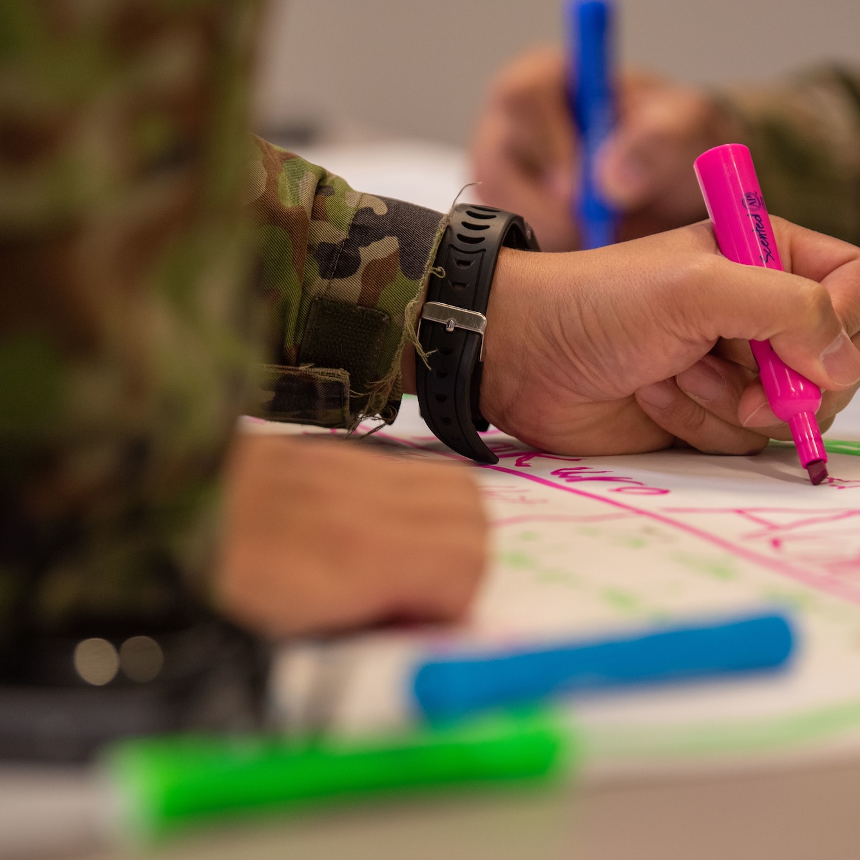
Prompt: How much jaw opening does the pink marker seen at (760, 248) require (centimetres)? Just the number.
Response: 2.0

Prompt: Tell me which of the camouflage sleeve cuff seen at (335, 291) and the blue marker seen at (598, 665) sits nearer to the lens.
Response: blue marker

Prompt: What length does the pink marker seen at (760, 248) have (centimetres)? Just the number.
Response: 13.2

